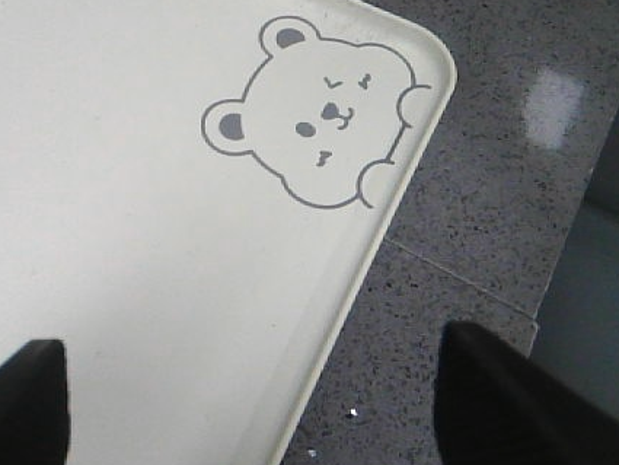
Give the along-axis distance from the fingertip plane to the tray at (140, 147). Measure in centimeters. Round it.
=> Depth-wise, along the approach, the tray at (140, 147) lies in front of the fingers by 25 centimeters.
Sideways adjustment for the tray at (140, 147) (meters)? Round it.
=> The lateral offset of the tray at (140, 147) from the gripper fingertips is 0.05 meters to the left.
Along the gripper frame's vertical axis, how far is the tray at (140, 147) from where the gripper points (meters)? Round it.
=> The TCP, moving up or down in the end effector's frame to center on the tray at (140, 147), needs to go 0.04 meters down.
